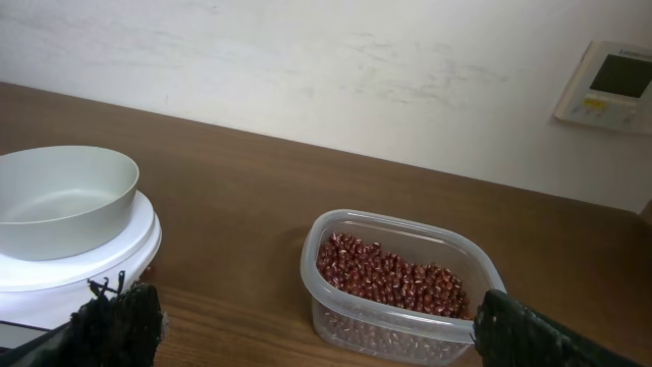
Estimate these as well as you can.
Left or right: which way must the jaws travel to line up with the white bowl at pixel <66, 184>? left
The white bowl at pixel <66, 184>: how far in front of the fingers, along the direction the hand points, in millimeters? 211
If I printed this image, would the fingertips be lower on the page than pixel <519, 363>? no
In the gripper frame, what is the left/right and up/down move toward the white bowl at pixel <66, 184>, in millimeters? 247 to the left, 60 down
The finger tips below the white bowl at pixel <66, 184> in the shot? yes
